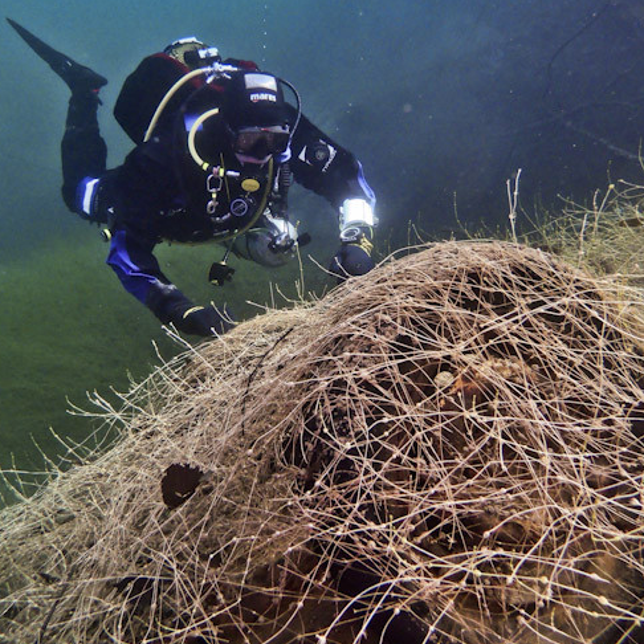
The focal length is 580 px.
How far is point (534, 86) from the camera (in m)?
3.260
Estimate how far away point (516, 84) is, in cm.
333.9
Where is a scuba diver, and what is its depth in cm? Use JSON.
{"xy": [203, 172], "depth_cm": 169.6}
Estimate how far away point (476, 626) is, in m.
0.678
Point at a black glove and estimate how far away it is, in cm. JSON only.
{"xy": [186, 312], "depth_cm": 148.8}
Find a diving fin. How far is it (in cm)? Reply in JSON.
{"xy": [61, 62], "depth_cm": 266.7}
